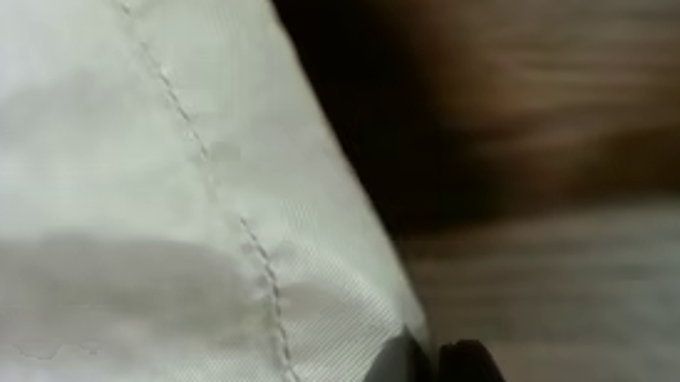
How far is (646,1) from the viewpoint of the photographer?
0.088 meters

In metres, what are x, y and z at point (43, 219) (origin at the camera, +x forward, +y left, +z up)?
(0.155, 0.053, -0.005)

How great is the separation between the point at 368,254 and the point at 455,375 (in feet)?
0.138

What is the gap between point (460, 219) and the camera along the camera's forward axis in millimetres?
118

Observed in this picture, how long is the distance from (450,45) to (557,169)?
0.022 metres

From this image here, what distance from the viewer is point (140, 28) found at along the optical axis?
12.6cm

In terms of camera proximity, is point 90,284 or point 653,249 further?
point 90,284

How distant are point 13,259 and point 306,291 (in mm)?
66

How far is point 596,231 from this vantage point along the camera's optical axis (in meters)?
0.107

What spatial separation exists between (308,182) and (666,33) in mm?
57

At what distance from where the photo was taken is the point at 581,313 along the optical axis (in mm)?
115

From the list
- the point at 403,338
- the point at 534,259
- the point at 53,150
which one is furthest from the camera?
the point at 53,150

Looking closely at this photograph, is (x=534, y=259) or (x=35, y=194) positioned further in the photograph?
(x=35, y=194)

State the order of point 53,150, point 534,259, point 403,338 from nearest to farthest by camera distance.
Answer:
point 403,338, point 534,259, point 53,150

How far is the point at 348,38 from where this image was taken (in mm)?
113

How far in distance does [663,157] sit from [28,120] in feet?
0.350

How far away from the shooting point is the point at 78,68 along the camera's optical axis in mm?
136

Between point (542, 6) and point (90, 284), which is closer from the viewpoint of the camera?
point (542, 6)

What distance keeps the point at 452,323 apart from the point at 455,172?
28mm

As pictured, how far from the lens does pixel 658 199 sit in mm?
100

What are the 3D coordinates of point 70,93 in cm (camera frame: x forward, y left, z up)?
(13.9, 4.4, 1.7)

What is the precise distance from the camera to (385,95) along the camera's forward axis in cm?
11.4

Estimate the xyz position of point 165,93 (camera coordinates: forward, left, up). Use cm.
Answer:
(12.9, 2.7, 1.6)
